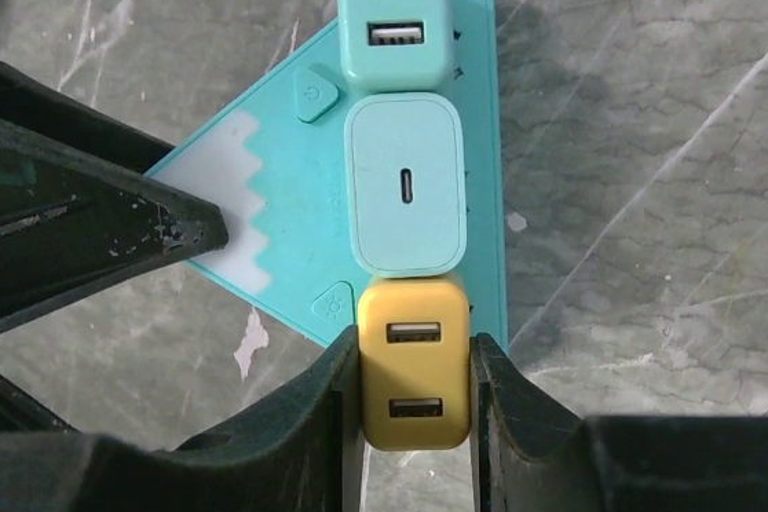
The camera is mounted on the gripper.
gripper aperture needed for the teal socket at pixel 405,168? About 2.7 cm.
What's the minimum gripper opening that fits around the yellow plug? About 2.5 cm.
Longest side of the teal socket at pixel 405,168 — how long? About 4.1 cm.
What's the distance to the yellow plug from the camera position? About 12.7 cm.
Quick question, how long is the yellow plug? About 4.2 cm.
Please compute the straight-line distance between the teal socket at pixel 405,168 and the yellow plug at pixel 412,320. About 3.5 cm.
